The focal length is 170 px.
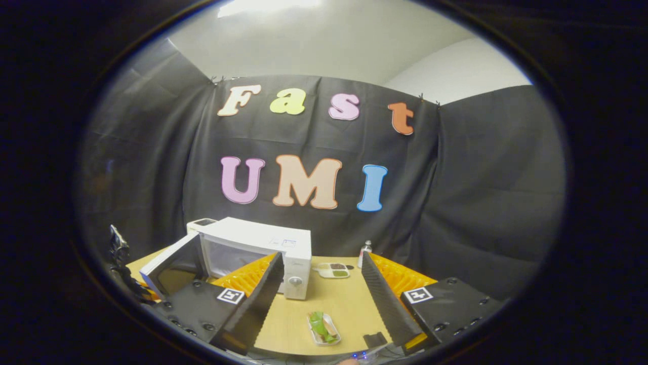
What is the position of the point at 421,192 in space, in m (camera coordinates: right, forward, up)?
(0.680, 1.009, -0.048)

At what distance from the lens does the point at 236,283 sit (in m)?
0.082

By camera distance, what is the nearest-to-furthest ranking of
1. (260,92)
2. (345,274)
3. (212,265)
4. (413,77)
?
(212,265)
(345,274)
(260,92)
(413,77)

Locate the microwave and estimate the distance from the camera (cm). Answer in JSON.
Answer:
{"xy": [256, 251], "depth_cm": 46.6}

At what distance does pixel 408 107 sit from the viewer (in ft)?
3.293

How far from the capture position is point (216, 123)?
86.6 centimetres

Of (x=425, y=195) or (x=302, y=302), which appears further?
(x=425, y=195)

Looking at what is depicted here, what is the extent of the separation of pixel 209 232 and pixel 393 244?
3.567ft

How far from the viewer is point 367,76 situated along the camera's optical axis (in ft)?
6.701

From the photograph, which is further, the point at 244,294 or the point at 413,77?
the point at 413,77

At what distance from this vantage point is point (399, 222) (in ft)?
3.293

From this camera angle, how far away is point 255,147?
0.904 m

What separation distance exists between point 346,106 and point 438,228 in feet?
3.585

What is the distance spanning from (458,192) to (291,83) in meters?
1.382

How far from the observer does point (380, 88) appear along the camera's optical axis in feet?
3.256

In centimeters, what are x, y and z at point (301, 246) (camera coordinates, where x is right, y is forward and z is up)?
(-8.3, 53.7, -24.5)

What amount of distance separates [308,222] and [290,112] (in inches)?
30.94

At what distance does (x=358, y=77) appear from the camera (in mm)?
2112
